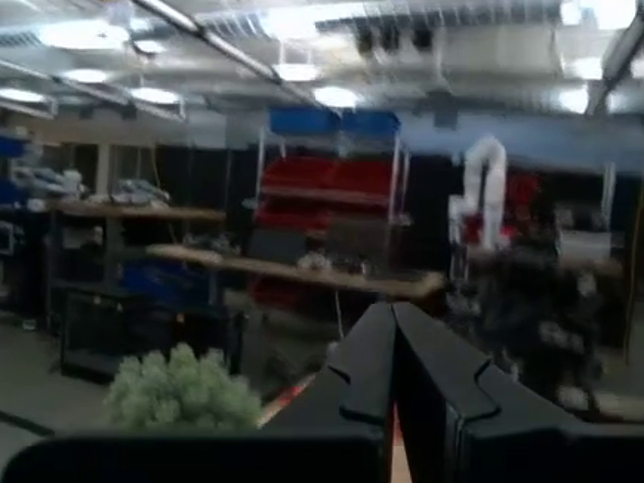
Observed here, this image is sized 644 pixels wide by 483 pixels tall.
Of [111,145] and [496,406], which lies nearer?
[496,406]

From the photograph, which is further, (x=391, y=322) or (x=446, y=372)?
(x=391, y=322)

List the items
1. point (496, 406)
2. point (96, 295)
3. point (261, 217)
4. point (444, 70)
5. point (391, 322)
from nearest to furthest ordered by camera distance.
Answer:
point (496, 406) < point (391, 322) < point (96, 295) < point (444, 70) < point (261, 217)

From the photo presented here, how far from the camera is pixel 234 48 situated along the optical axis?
3801 millimetres

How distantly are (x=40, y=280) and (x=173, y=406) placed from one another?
3.883 m

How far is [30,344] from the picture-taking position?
3.363 meters

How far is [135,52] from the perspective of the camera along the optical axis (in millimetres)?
4132

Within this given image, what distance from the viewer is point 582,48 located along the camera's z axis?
324.5 centimetres

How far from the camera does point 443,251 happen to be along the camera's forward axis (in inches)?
148.67

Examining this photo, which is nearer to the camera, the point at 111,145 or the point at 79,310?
the point at 79,310

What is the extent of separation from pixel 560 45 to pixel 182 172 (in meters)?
3.441

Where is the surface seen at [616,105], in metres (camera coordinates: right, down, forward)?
(2.483, -1.141, 3.910)

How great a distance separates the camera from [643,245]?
4223 millimetres

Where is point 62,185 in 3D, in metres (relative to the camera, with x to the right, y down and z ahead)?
(-1.959, -0.420, 3.698)

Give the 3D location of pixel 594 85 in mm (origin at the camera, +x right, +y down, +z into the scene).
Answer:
(2106, -1207, 3596)

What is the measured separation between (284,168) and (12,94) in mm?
3066

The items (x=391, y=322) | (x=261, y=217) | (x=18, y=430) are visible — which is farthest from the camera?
(x=261, y=217)

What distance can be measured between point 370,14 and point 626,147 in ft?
8.609

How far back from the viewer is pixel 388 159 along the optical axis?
3.909 meters

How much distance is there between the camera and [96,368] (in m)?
2.836

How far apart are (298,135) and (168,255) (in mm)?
1648

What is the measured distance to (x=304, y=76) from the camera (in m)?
4.047

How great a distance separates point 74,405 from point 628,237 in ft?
14.133
